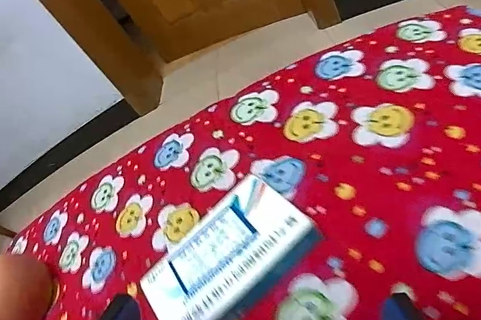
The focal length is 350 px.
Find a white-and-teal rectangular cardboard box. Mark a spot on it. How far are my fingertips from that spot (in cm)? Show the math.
Where the fingertips would meet: at (262, 300), depth: about 12.9 cm
White-and-teal rectangular cardboard box: at (227, 261), depth: about 16.5 cm
Ahead = object depth - fingertip depth = 16.5 - 12.9 = 3.6 cm
Right of the fingertips: about -1.6 cm
Down from the fingertips: about -0.9 cm
Distance = sqrt(ahead^2 + right^2 + down^2) = sqrt(3.6^2 + (-1.6)^2 + (-0.9)^2) = 4.0 cm
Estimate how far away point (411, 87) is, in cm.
20.3
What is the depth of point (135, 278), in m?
0.21
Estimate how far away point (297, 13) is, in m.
1.40
